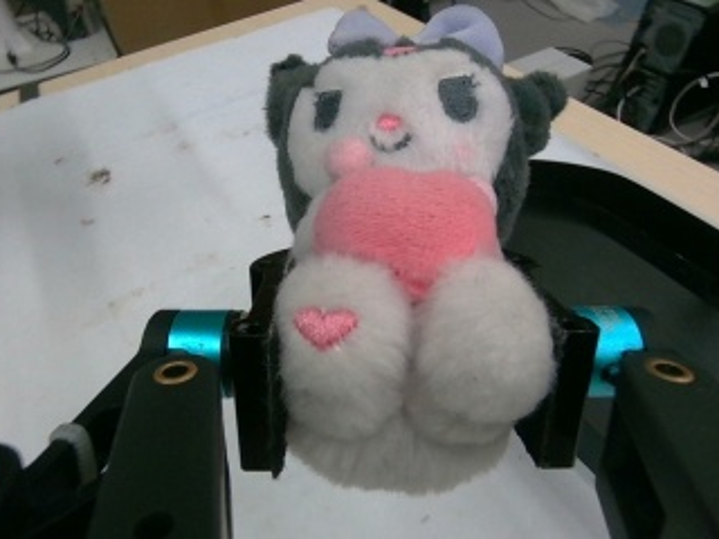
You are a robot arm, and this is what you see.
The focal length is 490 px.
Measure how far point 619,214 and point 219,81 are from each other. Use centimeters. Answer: Looks like 38.8 centimeters.
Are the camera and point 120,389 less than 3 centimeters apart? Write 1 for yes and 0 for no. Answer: 0
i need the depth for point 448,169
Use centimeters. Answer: Approximately 7.9 centimeters.
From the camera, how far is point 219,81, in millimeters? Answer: The depth is 494 millimeters.
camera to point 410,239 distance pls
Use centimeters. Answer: Estimated at 6.9 centimeters.
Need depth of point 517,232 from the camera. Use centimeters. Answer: That's 33.5 centimeters.
